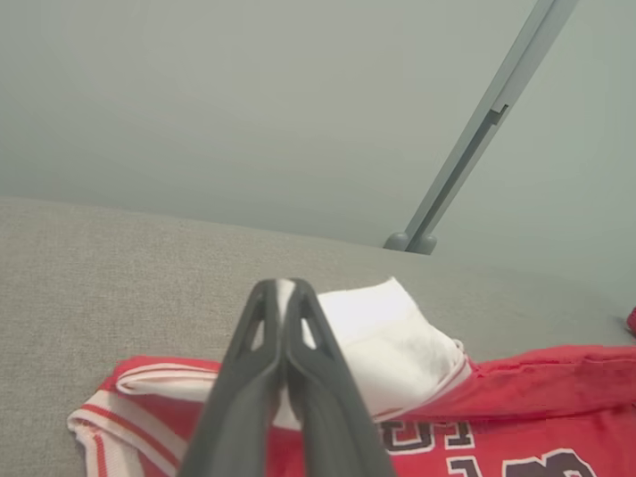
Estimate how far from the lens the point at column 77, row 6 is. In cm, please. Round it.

47 cm

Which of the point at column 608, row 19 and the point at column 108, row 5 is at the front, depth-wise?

the point at column 108, row 5

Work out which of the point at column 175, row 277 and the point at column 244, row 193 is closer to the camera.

the point at column 175, row 277

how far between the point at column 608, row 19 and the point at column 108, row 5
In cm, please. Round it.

72 cm

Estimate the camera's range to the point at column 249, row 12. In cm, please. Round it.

54 cm

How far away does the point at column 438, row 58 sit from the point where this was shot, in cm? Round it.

66 cm

